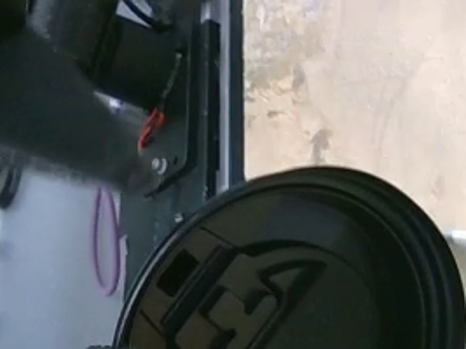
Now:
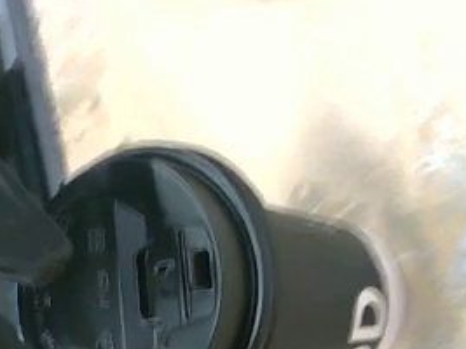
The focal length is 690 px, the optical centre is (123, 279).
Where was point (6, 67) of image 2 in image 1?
[200, 20]
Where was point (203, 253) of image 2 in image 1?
moved
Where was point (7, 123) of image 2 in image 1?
[189, 80]
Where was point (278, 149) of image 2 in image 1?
out of view
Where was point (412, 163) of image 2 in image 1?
out of view
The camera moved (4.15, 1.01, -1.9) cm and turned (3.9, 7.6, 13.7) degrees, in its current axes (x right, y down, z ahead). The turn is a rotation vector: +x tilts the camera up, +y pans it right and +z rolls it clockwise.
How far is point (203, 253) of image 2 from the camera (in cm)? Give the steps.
Same point in image 1: it moved, so can't triangulate
Estimated depth ≈ 17.8 cm
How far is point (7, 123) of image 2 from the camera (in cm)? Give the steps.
Same point in image 1: (189, 80)
Lens distortion: small
Without the rotation = (189, 80) rotated by (-3.9, -7.6, -13.7) degrees = (55, 131)
Shift in x = 55 - 7 = 48 px
Pixels from centre = 55 - 123 = -68 px
Depth = (focal length * move right - pixels from centre * move ahead) / shift = (690 * 4.15 - (-68) * (-1.9)) / 48 = (2863.5 - 129.2) / 48 = 2734.3 / 48 = 57.0 cm
